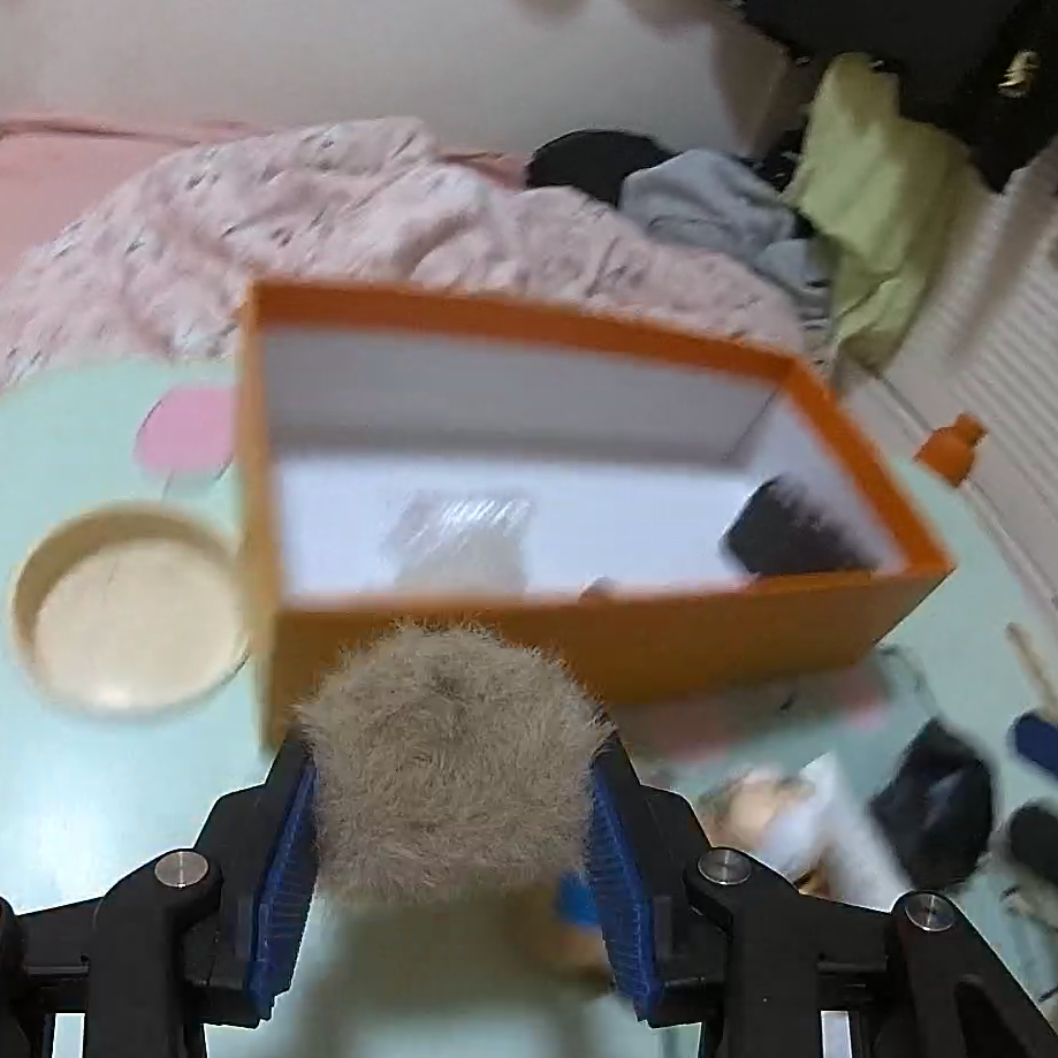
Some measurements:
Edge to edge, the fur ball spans 4.1 centimetres.
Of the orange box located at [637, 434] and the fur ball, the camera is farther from the orange box.
